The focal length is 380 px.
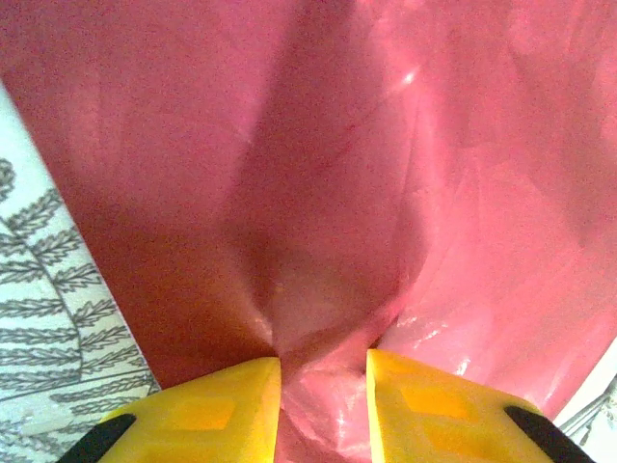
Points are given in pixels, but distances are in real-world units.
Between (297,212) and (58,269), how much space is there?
0.132 feet

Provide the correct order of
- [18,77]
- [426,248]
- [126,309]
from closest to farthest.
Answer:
[18,77] < [126,309] < [426,248]

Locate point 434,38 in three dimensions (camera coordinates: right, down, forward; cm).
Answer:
(2.3, -3.6, 7.0)

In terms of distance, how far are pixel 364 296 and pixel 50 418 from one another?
0.066m

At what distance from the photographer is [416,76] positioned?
0.236 feet

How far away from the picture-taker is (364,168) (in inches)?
2.97

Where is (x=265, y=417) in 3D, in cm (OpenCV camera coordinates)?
(-0.9, 3.8, 7.6)

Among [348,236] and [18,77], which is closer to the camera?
[18,77]

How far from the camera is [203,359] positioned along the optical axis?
0.078m

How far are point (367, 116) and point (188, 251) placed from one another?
0.135 ft

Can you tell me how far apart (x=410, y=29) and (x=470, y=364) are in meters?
0.107

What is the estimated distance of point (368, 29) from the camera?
0.063m

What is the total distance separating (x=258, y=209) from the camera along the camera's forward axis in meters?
0.070

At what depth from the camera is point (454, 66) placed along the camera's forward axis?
75 millimetres

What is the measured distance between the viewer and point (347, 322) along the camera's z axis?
0.301 ft

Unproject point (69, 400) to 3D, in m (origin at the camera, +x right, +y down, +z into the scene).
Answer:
(-0.043, 0.030, 0.065)

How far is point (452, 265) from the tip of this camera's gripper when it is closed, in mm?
45

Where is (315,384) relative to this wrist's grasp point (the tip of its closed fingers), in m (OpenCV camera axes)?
(-0.001, 0.005, 0.003)

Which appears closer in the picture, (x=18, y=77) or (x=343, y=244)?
(x=18, y=77)

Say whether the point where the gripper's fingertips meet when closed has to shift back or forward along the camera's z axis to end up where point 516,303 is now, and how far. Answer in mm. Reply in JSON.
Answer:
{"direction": "forward", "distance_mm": 31}

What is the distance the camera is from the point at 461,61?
0.075 metres

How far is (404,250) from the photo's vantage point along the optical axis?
0.089m

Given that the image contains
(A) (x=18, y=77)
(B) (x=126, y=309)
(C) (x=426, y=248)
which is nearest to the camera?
(A) (x=18, y=77)

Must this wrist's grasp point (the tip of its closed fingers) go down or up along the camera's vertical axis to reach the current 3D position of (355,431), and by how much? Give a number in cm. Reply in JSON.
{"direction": "down", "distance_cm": 2.6}

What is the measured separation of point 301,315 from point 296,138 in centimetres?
4.0

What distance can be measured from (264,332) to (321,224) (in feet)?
0.089

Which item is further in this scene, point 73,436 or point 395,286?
point 395,286
